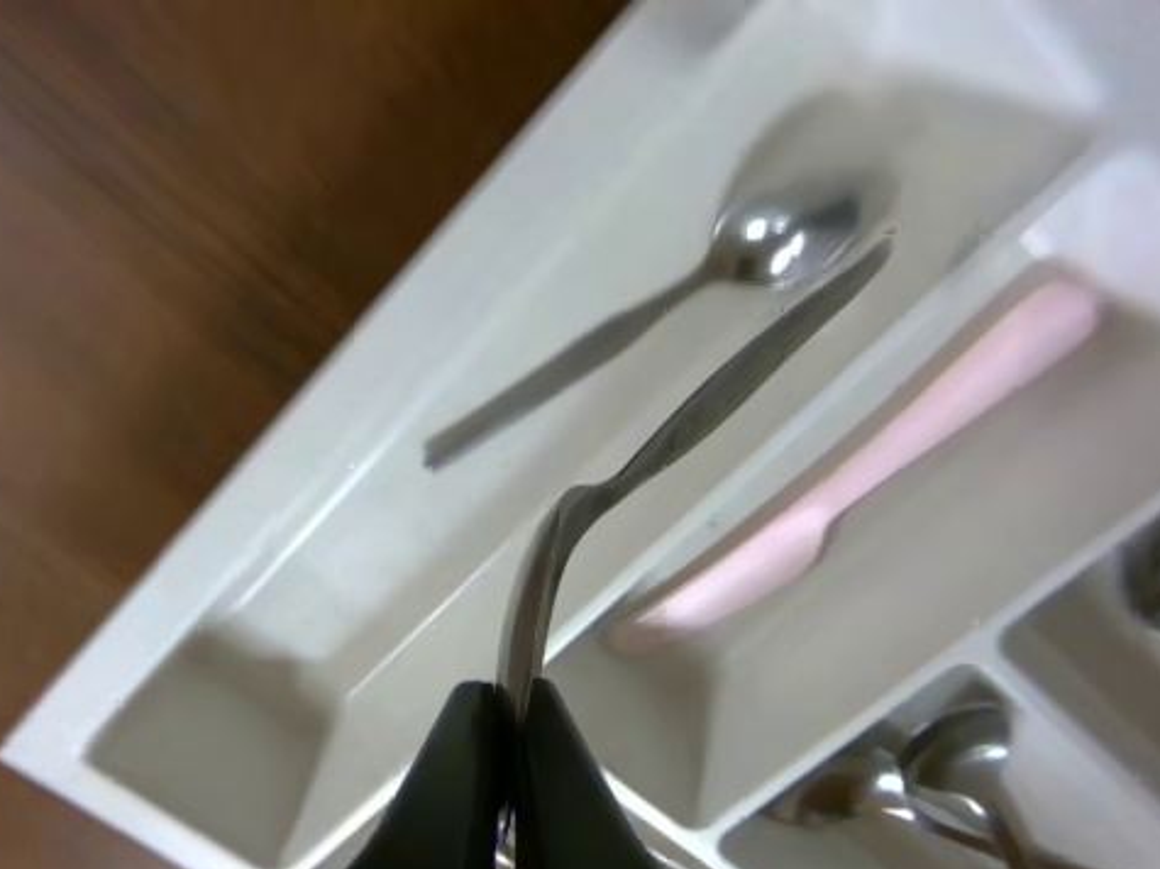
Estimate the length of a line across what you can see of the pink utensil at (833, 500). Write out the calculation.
Physical span ≈ 16.7 cm
Edge pixels: (648, 650), (1091, 293)
Span in the image = √((1091 - 648)² + (650 - 293)²) = 569 px
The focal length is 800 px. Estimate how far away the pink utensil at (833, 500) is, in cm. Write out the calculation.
Distance from the camera = focal length · physical span / span in the image = 800 · 16.7 / 569 = 23.5 cm
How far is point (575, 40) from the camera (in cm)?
20.7
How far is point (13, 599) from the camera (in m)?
0.271
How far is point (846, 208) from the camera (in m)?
0.215
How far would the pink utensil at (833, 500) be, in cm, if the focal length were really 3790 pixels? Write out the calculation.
Distance from the camera = focal length · physical span / span in the image = 3790 · 16.7 / 569 = 111.2 cm
